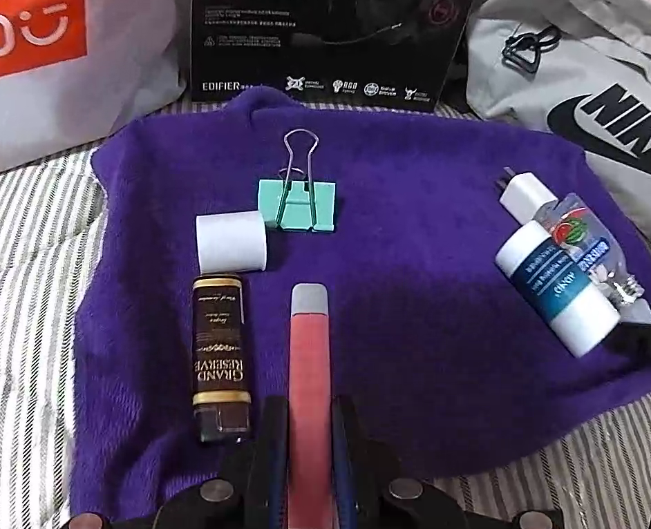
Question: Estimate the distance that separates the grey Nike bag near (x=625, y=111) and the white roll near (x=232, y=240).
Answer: 317 mm

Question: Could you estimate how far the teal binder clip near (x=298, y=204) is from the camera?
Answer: 224 mm

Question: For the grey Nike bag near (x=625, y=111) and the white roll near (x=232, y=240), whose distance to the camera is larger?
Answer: the grey Nike bag

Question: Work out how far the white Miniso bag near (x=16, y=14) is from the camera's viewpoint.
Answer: 143 mm

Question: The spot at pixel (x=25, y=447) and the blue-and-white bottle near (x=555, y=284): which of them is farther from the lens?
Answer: the blue-and-white bottle near (x=555, y=284)

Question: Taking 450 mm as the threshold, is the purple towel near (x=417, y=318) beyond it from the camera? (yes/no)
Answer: no

